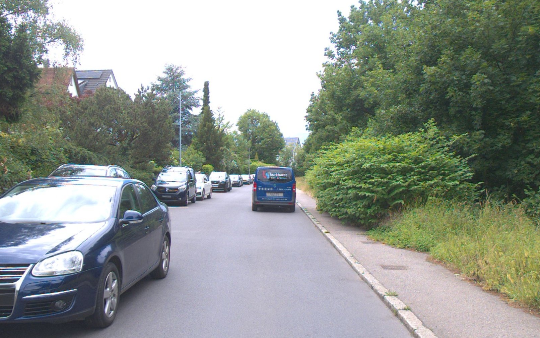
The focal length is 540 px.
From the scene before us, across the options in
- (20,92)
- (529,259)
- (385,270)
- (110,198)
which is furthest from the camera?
(20,92)

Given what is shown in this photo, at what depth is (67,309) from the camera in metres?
5.19

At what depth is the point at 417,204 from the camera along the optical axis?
13402 mm

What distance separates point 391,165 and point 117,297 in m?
9.58

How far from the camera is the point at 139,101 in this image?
1110 inches

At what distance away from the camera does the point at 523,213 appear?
11.8 m

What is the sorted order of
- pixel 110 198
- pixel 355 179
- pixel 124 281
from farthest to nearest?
pixel 355 179, pixel 110 198, pixel 124 281

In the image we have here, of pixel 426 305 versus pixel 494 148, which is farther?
pixel 494 148

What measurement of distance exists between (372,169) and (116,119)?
1909 centimetres

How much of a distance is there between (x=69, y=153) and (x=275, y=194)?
993cm

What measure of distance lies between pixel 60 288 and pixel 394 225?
9599 mm

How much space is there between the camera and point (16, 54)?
43.4ft

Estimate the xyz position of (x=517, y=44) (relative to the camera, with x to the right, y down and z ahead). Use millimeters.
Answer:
(7475, -3579, 16135)

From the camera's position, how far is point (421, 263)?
9.23 metres

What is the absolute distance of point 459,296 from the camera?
21.8 feet

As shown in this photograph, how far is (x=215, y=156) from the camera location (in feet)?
230

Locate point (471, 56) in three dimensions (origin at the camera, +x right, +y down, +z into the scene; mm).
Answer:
(6085, -3235, 16192)

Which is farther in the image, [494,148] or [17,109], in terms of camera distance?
[494,148]

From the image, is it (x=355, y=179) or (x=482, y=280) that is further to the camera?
(x=355, y=179)

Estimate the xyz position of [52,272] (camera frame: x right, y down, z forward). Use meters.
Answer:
(-2.03, 0.92, 5.11)

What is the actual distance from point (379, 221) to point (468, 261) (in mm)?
6015

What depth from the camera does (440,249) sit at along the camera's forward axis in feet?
31.4

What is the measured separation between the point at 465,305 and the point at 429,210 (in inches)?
249
